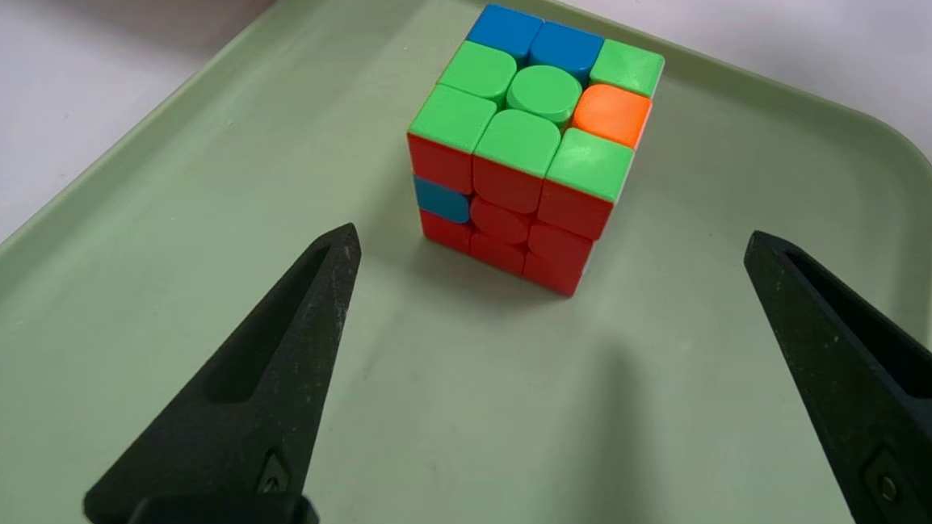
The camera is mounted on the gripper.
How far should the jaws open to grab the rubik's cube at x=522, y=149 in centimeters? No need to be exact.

5

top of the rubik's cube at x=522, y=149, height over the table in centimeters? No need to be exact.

6

